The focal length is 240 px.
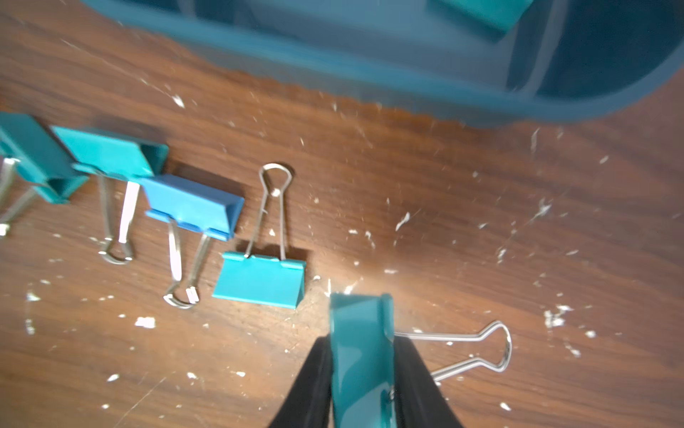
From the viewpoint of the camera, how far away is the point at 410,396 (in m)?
0.066

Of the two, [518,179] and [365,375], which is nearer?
[365,375]

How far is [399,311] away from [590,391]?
0.143 metres

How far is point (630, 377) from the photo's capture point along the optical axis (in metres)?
0.165

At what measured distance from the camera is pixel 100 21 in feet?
0.506

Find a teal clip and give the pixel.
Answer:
(357, 321)

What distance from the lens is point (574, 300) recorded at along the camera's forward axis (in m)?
0.162

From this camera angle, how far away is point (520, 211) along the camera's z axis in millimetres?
157

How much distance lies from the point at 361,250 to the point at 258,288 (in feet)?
0.227

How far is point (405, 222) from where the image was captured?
15.9 centimetres

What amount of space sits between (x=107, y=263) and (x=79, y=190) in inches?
1.93

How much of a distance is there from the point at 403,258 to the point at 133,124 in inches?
7.78

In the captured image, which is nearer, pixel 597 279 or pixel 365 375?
pixel 365 375

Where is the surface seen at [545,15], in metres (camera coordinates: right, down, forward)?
(0.120, -0.112, 0.144)

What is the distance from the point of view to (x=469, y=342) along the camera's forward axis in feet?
0.540

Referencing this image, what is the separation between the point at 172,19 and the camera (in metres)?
0.082

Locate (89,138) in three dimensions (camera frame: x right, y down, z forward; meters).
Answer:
(-0.146, -0.040, 0.136)

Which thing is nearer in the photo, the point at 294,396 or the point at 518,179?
the point at 294,396
